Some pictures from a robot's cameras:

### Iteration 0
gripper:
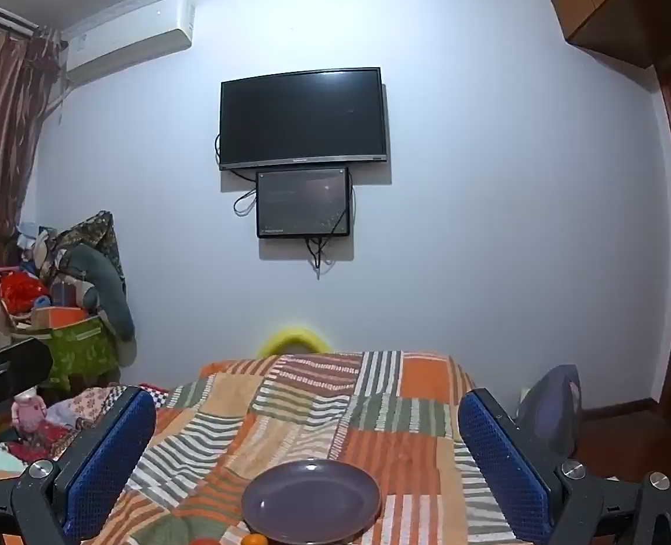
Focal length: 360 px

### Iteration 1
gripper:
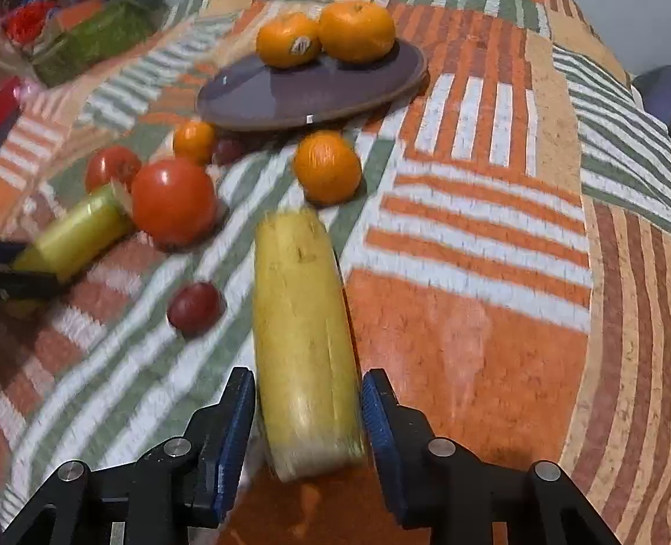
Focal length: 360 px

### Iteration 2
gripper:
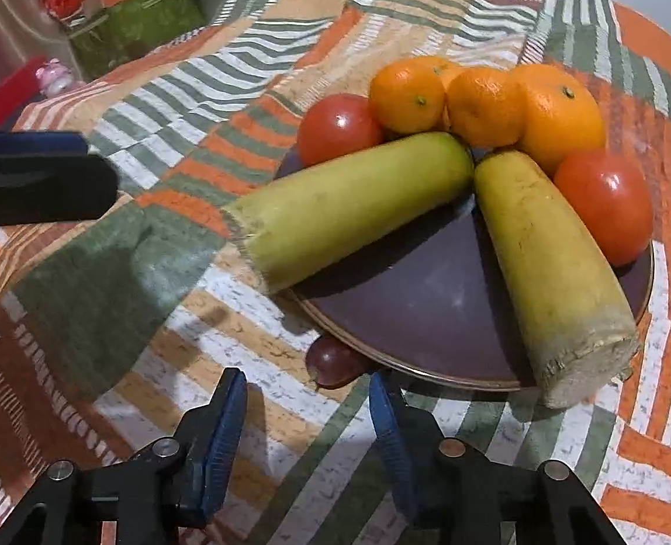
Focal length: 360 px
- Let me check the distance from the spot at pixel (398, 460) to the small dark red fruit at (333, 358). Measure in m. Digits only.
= 0.05
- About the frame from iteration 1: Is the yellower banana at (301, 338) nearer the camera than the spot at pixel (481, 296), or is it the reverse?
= yellower banana at (301, 338)
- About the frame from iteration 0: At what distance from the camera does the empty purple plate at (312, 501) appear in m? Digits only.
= 0.43
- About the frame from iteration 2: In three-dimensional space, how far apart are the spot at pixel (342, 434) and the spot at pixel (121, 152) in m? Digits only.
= 0.24
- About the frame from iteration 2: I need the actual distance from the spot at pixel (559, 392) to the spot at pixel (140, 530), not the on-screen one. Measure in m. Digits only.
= 0.10
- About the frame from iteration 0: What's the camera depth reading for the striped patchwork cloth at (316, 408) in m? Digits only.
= 0.71
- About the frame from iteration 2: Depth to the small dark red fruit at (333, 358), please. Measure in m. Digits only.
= 0.12
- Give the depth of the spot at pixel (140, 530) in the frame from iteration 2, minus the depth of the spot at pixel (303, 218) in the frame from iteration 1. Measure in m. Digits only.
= -0.10
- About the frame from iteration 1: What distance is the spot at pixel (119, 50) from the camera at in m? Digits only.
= 1.13
